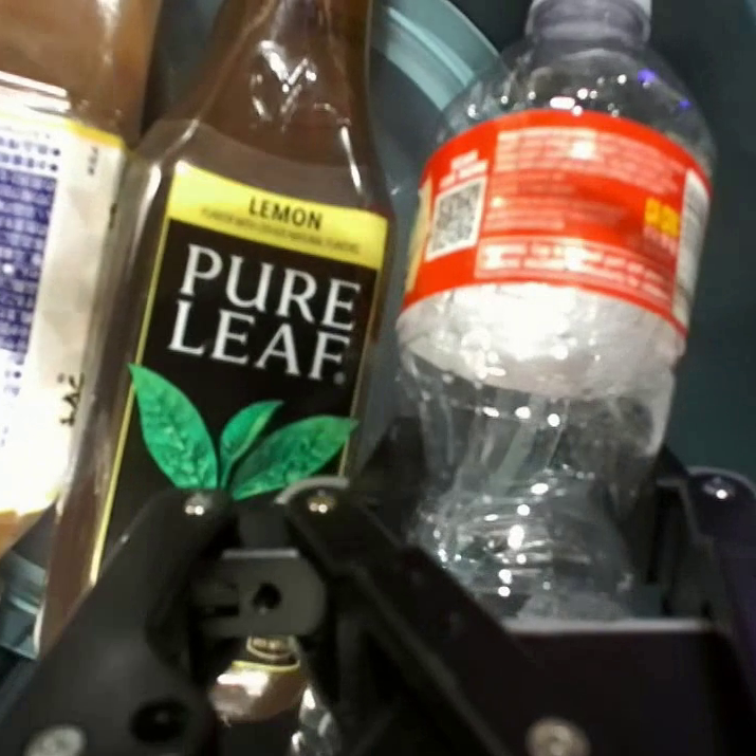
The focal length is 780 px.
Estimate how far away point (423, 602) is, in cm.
9.3
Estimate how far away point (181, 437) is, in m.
0.172
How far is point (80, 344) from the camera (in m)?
0.174
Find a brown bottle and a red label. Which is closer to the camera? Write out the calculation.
Brown bottle: pixel (237, 326), depth ~ 17.3 cm
Red label: pixel (561, 194), depth ~ 13.8 cm
Depths: 13.8 < 17.3
Closer to the camera: red label
